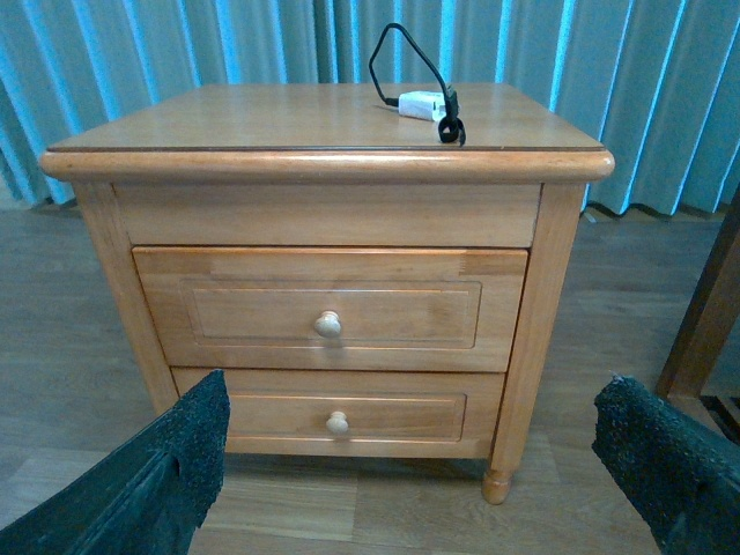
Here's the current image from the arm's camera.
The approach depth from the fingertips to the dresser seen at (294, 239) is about 310 millimeters.
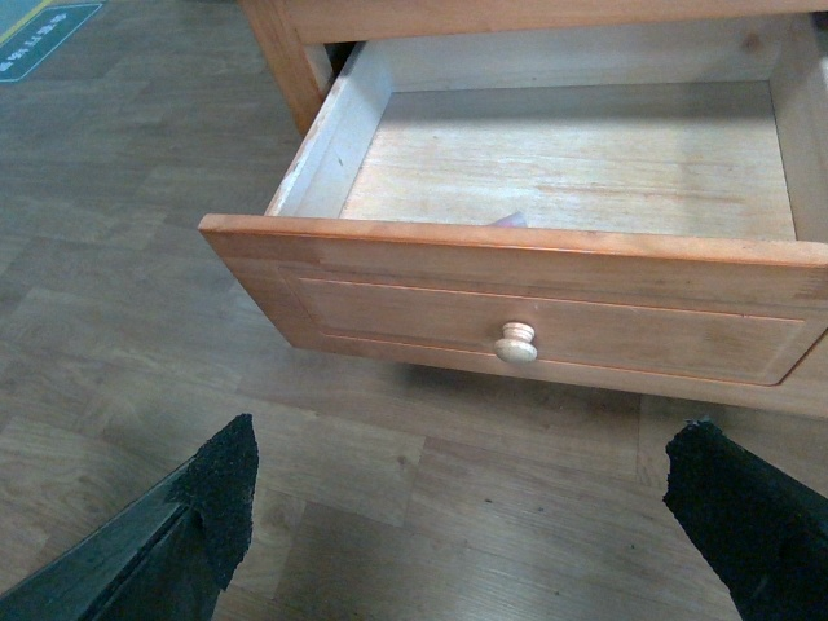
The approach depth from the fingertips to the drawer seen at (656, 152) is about 334 millimeters.
